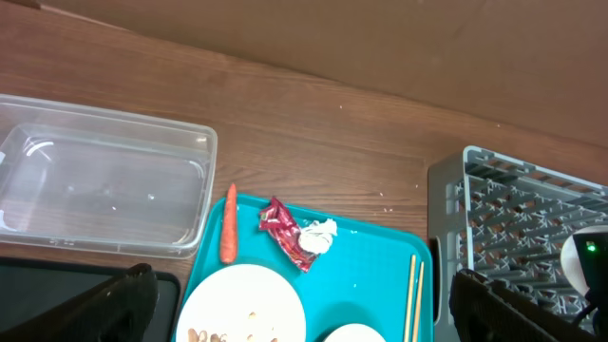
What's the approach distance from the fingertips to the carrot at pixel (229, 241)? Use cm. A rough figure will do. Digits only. 32
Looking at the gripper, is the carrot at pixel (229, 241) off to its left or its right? left
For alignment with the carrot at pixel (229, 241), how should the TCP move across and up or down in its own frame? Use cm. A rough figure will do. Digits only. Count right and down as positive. [-12, 24]
